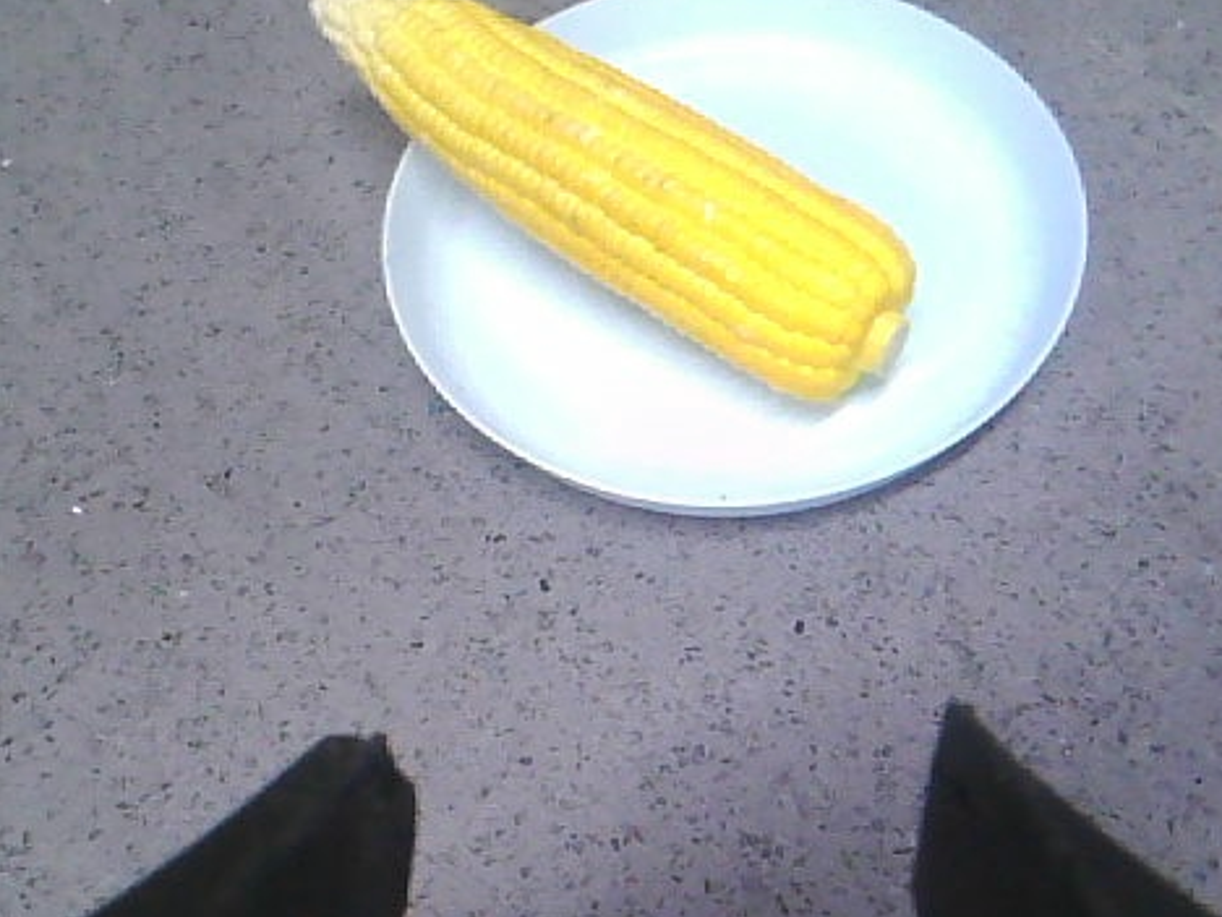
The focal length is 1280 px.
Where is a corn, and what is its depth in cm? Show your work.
Location: (695, 223)
Endpoints: (558, 249), (652, 89)
Size in the image = sqrt((652 - 558)^2 + (249 - 89)^2) = 186 px
Actual size ≈ 4.5 cm
Distance = focal length * actual size / size in the image = 1280 * 4.5 / 186 = 31.0 cm
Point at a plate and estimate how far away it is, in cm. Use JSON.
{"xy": [847, 79], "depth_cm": 37.9}
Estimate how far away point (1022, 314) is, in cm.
32.8
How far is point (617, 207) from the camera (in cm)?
30.5
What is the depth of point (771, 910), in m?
0.268
